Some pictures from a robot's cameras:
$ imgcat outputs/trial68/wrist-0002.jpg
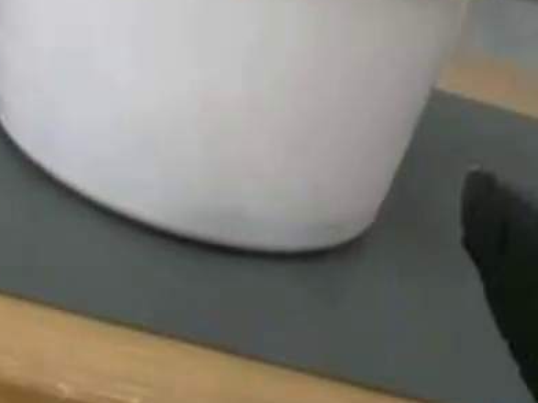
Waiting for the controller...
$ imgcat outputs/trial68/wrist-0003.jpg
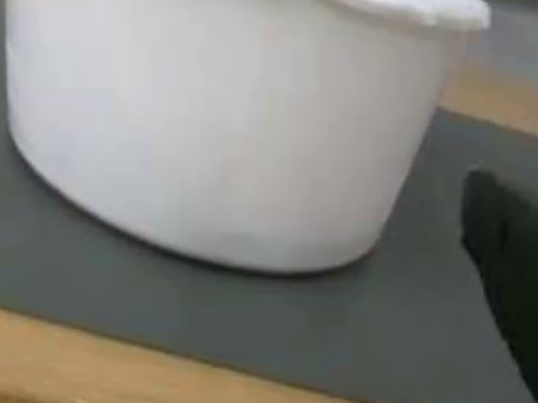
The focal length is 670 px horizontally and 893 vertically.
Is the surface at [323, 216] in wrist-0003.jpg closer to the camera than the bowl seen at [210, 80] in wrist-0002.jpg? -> no
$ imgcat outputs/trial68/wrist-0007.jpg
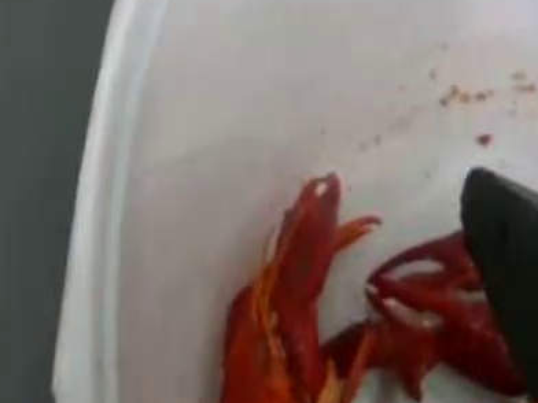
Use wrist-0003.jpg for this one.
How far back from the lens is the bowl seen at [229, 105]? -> 239 millimeters
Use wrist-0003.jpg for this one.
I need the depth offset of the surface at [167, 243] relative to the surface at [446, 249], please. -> -104 millimeters
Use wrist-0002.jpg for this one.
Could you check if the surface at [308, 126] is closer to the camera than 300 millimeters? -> yes
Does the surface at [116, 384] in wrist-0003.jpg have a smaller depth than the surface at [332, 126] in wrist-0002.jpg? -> yes
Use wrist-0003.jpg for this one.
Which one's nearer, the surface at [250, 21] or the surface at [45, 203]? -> the surface at [250, 21]
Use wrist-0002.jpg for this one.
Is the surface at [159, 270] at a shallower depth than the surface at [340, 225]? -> yes
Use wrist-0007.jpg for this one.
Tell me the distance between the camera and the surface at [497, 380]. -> 165 millimeters
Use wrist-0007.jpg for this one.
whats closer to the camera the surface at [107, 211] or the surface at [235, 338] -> the surface at [107, 211]
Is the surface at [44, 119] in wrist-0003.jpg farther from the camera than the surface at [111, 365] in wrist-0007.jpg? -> yes
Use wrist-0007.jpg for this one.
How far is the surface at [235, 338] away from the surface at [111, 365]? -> 66 millimeters
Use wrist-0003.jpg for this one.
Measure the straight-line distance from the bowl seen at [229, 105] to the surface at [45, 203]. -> 94 millimeters
